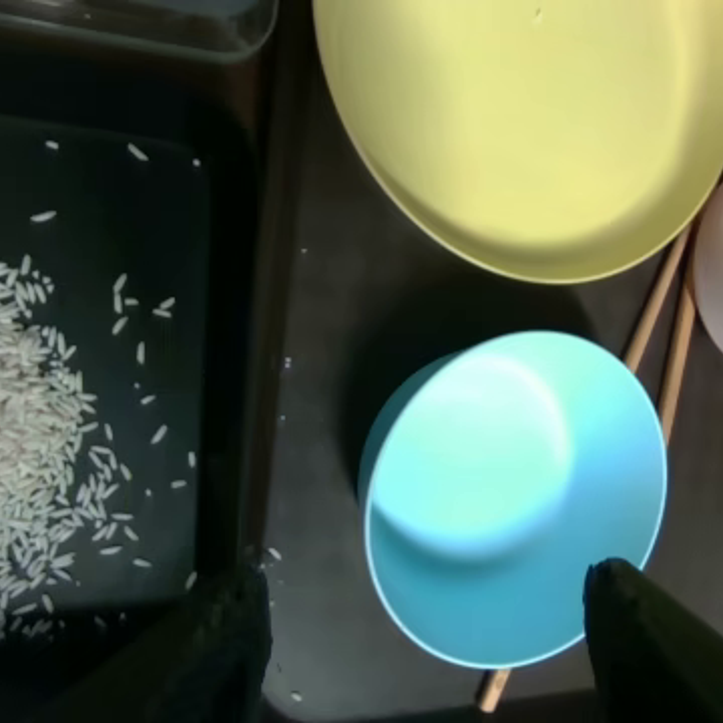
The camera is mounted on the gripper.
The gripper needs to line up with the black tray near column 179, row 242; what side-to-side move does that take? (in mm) 80 mm left
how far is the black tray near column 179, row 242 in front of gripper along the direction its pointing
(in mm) approximately 141 mm
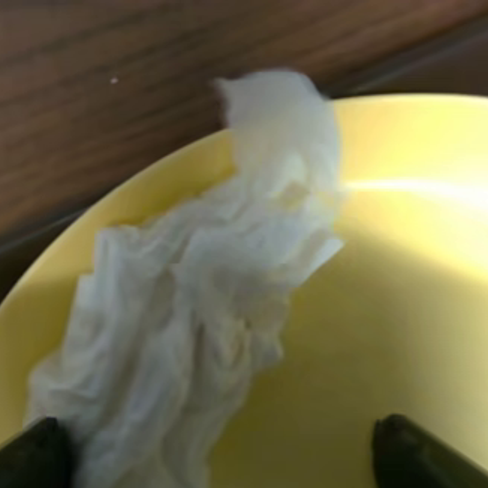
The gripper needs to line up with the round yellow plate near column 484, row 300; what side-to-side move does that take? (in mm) 57 mm right
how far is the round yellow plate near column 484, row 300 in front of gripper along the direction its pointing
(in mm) approximately 18 mm
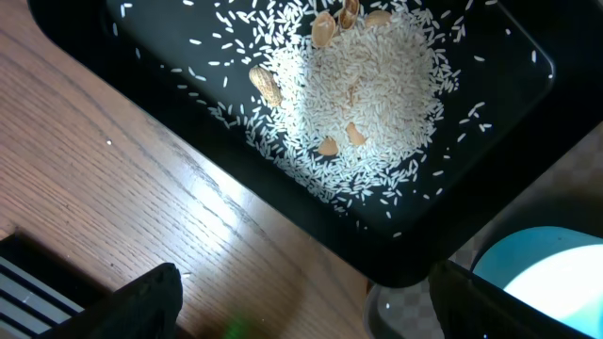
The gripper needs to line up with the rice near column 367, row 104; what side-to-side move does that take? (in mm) 41 mm right
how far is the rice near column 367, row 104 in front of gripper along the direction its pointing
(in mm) approximately 122 mm
